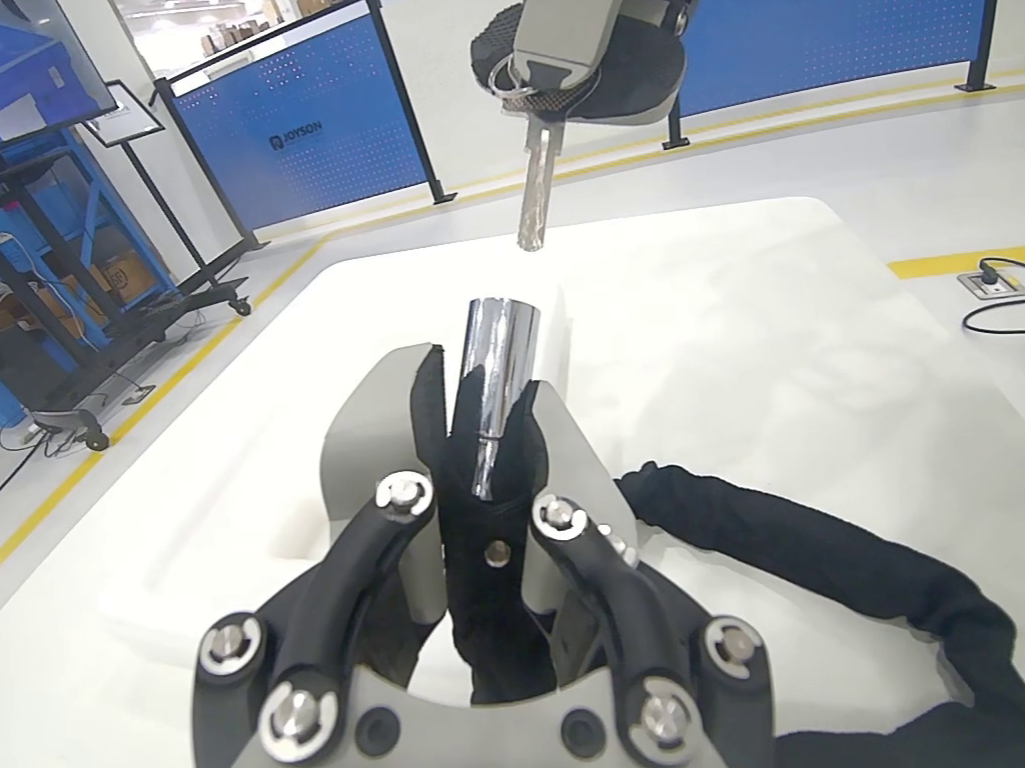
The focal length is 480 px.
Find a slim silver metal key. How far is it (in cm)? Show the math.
Position in the image: (536, 188)
Edge pixels: (528, 251), (546, 125)
Size in pixels = √((546 − 528)² + (251 − 125)²) = 127 px
Real size ≈ 3.5 cm
Depth = focal length × real size ÷ size in pixels = 480 × 3.5 ÷ 127 = 13.2 cm
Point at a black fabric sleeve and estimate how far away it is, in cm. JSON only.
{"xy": [875, 578], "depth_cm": 17.6}
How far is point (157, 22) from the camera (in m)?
3.05
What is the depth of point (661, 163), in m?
2.50
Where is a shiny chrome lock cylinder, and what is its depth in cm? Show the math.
Position in the image: (497, 381)
Edge pixels: (480, 499), (507, 298)
Size in pixels = √((507 − 480)² + (499 − 298)²) = 203 px
Real size ≈ 4.9 cm
Depth = focal length × real size ÷ size in pixels = 480 × 4.9 ÷ 203 = 11.6 cm
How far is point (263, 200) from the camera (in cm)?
340.7
